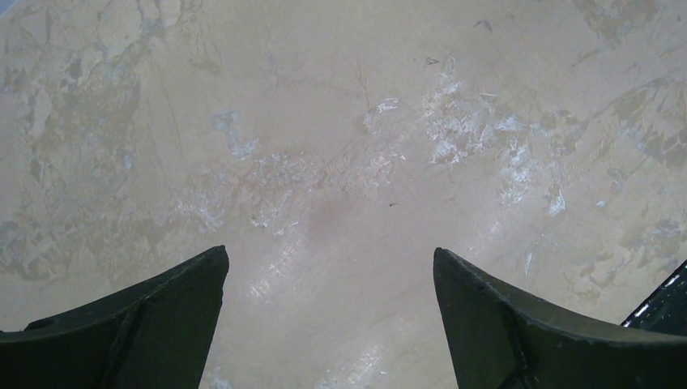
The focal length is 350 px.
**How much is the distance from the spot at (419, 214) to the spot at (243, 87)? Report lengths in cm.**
approx. 23.0 cm

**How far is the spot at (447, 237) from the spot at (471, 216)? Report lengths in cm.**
approx. 3.4 cm

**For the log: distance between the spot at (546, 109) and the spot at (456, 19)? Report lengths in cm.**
approx. 13.6 cm

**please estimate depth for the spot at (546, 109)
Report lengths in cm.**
approx. 37.2 cm

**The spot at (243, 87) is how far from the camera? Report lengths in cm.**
approx. 37.0 cm

